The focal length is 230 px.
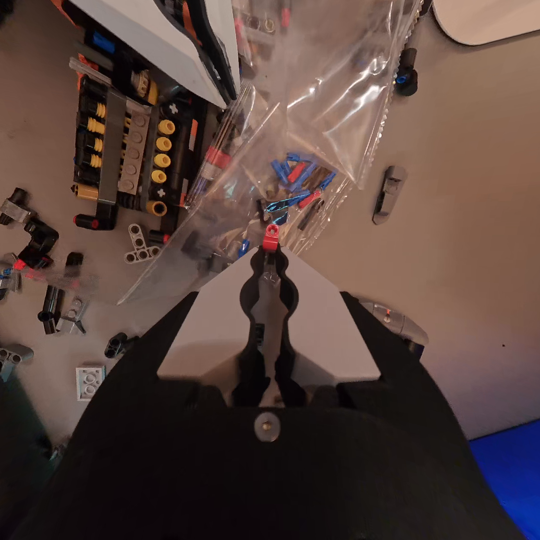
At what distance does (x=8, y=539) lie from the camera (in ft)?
0.47

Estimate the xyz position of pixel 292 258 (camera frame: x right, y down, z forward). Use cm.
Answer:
(1.2, -0.6, 11.8)

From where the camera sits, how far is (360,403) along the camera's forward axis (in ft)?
0.19

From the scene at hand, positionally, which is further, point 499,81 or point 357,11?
point 499,81

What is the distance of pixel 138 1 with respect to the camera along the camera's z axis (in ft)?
0.23

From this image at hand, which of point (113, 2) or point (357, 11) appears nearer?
point (113, 2)

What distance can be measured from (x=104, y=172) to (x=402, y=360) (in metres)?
0.15

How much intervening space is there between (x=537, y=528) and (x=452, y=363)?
8.9 cm

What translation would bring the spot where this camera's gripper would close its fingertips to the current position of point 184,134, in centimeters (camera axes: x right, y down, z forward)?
(-4.5, -5.6, -3.5)

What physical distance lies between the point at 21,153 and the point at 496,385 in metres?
0.38

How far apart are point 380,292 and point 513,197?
0.12 m

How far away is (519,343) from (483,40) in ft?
0.72

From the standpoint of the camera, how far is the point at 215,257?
15.3 centimetres

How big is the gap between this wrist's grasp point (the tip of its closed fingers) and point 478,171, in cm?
15.7

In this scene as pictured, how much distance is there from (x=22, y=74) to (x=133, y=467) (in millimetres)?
209

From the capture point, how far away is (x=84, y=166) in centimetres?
11.4

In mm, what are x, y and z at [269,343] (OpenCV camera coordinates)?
(0, 54, 165)

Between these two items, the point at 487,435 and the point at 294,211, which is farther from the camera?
the point at 487,435

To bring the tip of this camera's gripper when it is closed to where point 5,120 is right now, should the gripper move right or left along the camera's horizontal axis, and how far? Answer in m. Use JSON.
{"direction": "left", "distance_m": 0.156}

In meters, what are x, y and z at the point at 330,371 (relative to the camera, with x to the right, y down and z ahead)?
(0.017, 0.029, 0.065)

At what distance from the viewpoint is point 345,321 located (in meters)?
0.08

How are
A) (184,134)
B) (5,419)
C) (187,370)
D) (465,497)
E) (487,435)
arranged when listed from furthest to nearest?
1. (487,435)
2. (5,419)
3. (184,134)
4. (187,370)
5. (465,497)

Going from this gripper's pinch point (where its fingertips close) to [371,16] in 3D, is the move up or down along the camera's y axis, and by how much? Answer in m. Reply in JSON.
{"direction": "up", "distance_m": 0.118}

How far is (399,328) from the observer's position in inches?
6.13

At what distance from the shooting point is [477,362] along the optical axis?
180 millimetres

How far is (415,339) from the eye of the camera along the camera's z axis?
158 millimetres

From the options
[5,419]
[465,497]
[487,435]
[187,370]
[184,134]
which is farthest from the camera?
[487,435]
